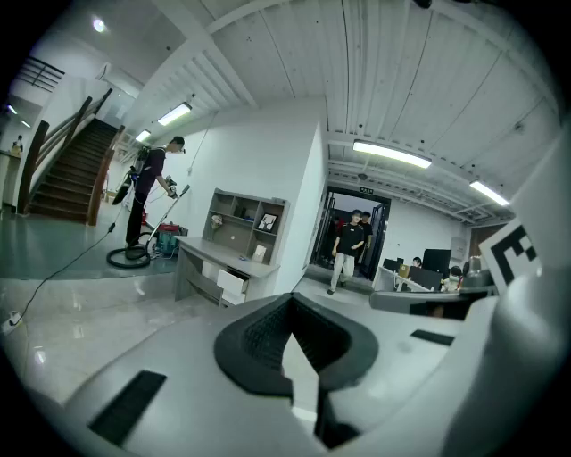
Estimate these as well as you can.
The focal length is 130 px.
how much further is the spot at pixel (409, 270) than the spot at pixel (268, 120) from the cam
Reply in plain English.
It's 0.31 metres farther away.
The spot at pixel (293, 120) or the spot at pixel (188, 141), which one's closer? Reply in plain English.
The spot at pixel (293, 120), by the look of it.
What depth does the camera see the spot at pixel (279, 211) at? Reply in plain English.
Roughly 1.31 metres.
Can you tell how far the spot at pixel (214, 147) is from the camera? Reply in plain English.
That's 1.77 metres.
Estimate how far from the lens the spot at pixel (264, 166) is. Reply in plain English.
The camera is 1.43 metres from the spot at pixel (264, 166).
